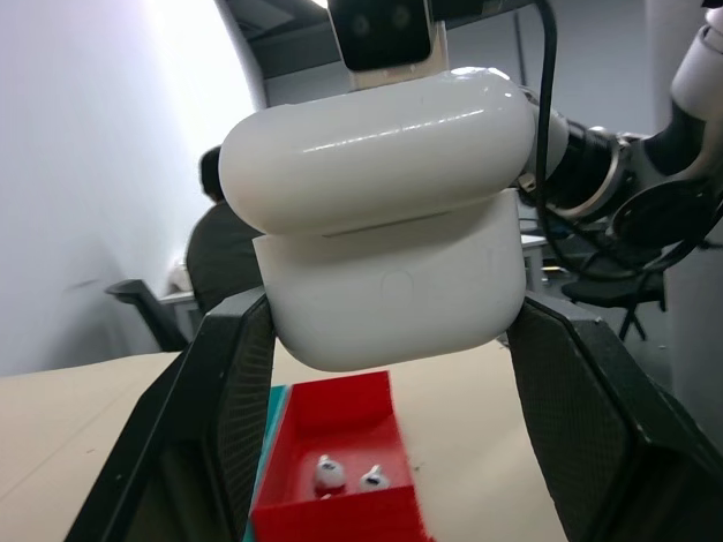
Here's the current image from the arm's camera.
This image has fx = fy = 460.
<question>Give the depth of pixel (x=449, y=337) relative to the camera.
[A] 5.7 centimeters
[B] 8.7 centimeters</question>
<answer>B</answer>
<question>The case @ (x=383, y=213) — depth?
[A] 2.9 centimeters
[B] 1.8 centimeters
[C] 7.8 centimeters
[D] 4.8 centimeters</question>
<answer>C</answer>
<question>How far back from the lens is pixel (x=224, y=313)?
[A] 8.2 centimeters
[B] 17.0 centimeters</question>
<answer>A</answer>
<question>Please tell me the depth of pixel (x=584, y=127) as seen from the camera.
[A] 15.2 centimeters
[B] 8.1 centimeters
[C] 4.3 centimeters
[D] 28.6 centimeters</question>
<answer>D</answer>
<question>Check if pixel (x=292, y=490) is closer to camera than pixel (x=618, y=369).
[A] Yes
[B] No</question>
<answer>B</answer>
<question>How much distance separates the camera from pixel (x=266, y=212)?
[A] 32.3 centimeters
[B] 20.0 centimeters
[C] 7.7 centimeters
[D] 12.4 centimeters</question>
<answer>C</answer>
